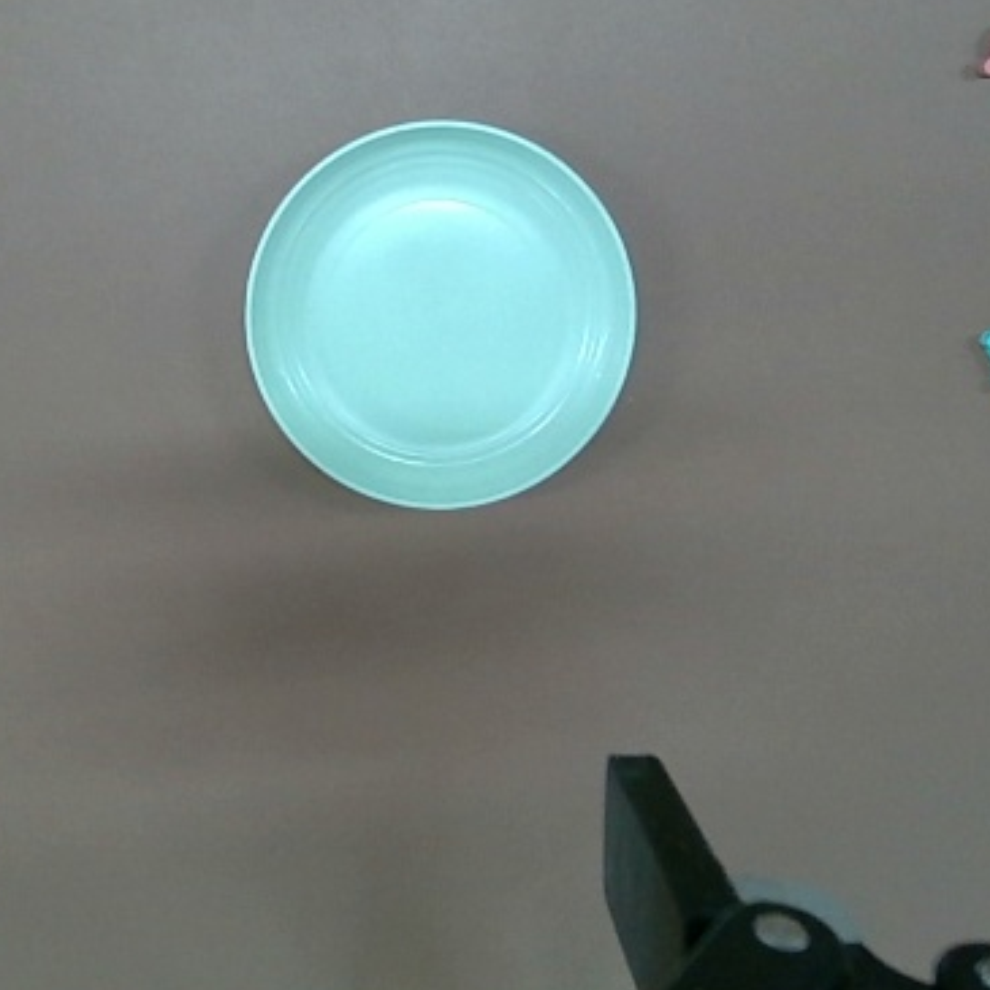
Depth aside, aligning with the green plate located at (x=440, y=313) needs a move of 5.0 cm to the right and 6.3 cm up.
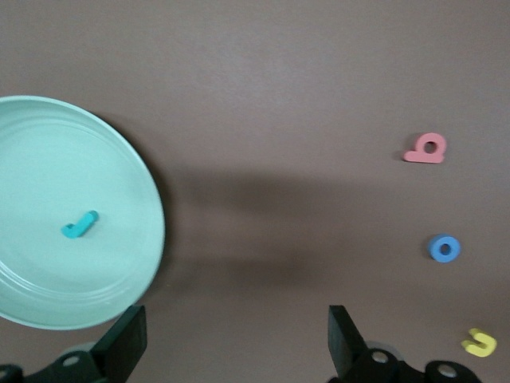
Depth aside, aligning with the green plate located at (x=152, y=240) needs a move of 7.8 cm to the left and 1.6 cm up.
